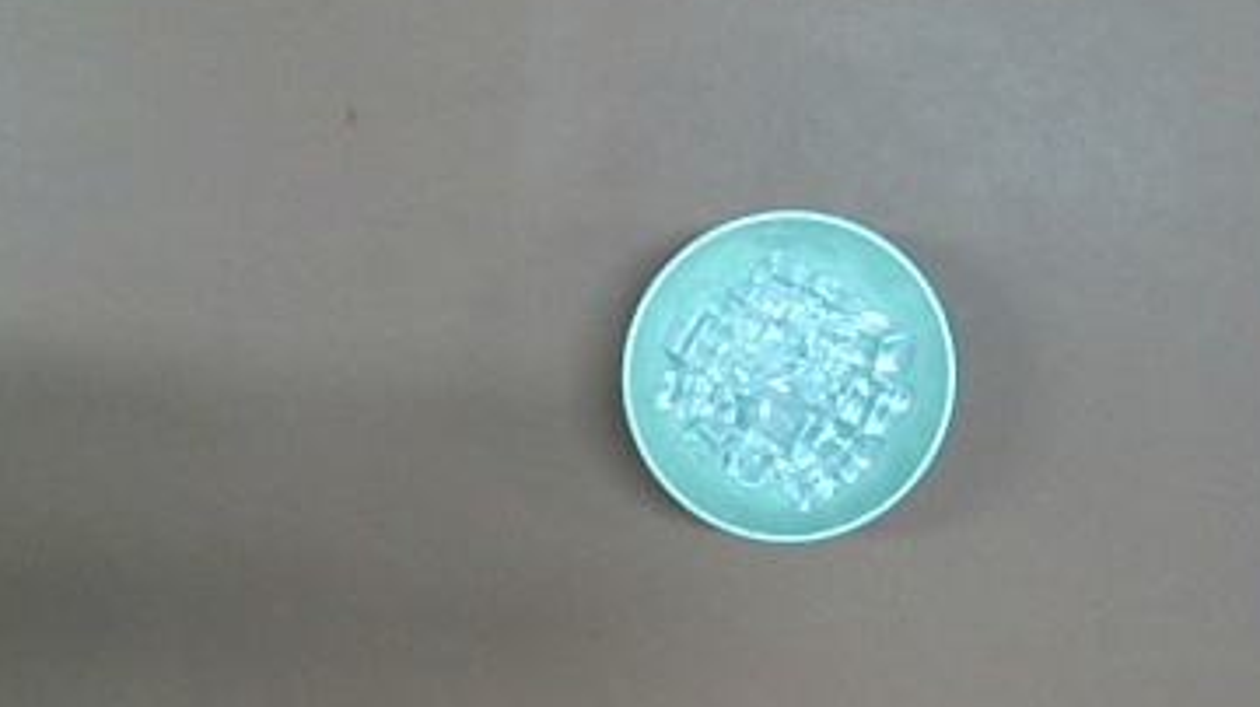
### Can I get the width of the green bowl?
approximately 0.138 meters

